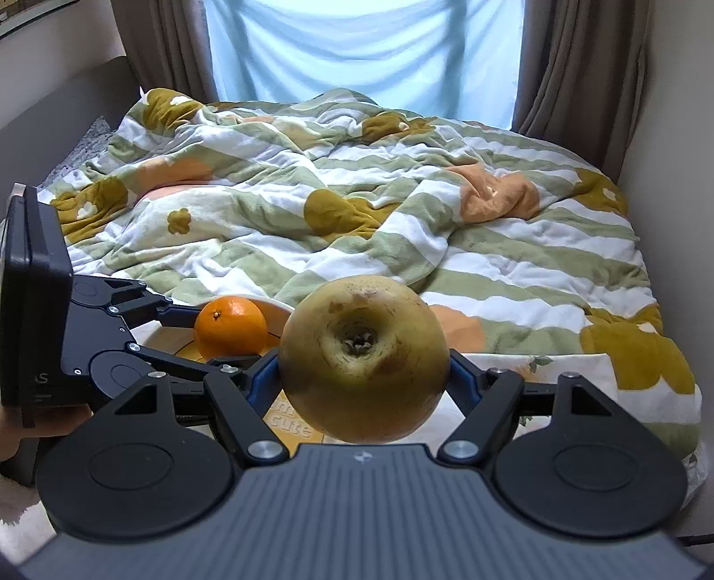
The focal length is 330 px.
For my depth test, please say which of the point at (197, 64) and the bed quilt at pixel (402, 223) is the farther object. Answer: the point at (197, 64)
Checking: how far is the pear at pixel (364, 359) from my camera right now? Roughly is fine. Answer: around 10 centimetres
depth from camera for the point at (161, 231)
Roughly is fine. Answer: around 64 centimetres
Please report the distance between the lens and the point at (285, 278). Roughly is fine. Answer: around 57 centimetres
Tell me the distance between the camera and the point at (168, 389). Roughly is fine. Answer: around 8 centimetres
